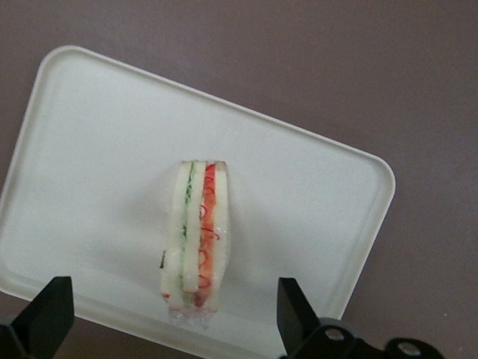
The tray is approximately 27.1 cm in width.
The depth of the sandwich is 31.5 cm.
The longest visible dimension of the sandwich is 14.9 cm.
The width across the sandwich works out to 5.8 cm.
